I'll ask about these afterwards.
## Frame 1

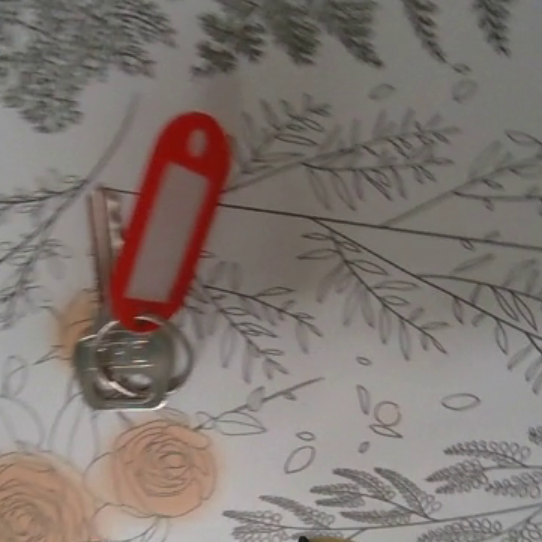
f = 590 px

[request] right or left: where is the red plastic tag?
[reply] Left.
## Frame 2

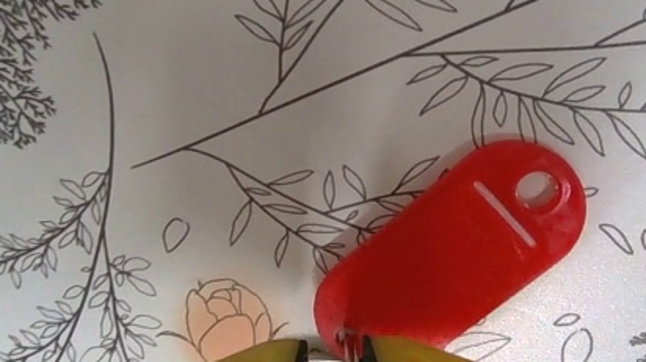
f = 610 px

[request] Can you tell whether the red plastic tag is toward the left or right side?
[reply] Right.
